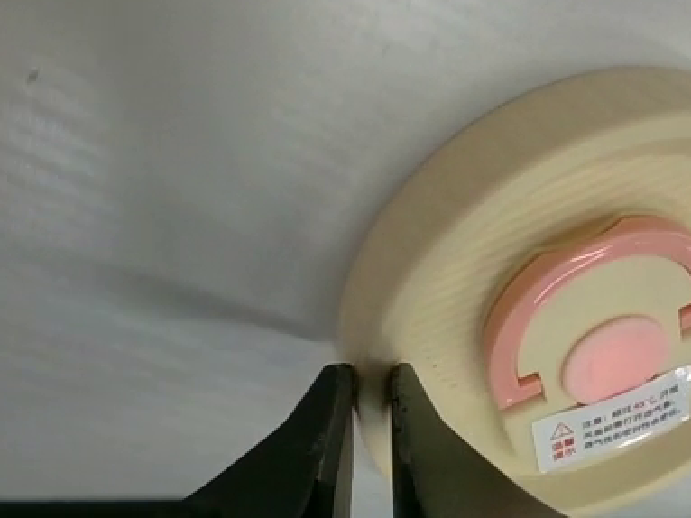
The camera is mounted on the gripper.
line length the lid at pixel (498, 221) to the surface at (345, 67)	39 mm
dist the surface at (179, 226) to the surface at (603, 89)	82 mm
the surface at (612, 150) distance from viewpoint	124 mm
